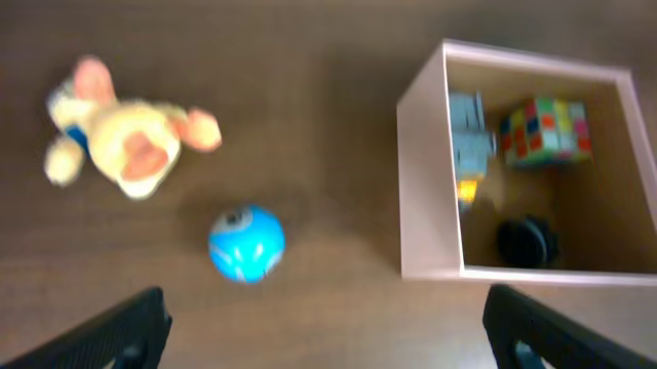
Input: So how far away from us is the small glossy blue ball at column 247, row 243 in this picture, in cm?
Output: ~24.3 cm
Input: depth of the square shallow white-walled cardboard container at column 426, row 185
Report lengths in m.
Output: ~0.279 m
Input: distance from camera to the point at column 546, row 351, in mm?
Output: ~70 mm
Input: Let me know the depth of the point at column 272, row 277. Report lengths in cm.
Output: ~29.4 cm
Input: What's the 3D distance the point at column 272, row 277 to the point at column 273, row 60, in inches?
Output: ~8.9 in
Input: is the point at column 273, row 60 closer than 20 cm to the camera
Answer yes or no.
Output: no
